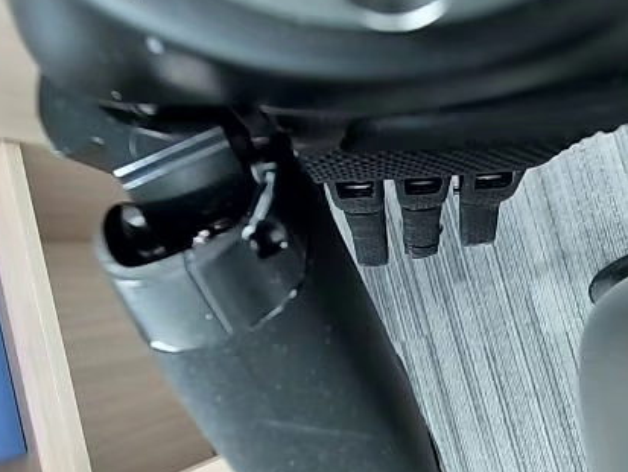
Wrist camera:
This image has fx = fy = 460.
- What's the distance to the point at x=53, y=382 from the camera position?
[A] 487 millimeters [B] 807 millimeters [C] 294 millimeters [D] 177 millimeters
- A
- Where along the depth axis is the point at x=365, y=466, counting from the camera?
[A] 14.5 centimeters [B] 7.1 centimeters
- B
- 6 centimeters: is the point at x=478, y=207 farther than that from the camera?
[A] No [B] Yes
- B
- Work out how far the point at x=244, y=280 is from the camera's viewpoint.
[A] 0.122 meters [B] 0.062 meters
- B
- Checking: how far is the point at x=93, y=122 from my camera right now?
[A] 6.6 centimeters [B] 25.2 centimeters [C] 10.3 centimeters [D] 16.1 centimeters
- A
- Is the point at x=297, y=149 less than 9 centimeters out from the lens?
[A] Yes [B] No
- A
